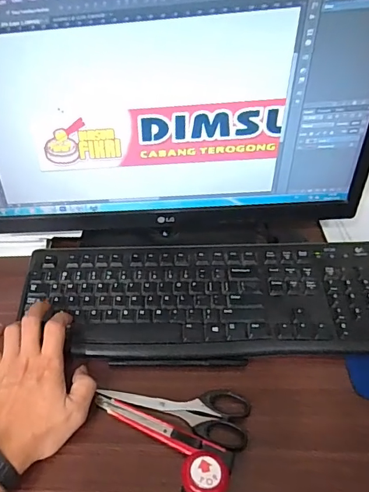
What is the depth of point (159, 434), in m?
0.416
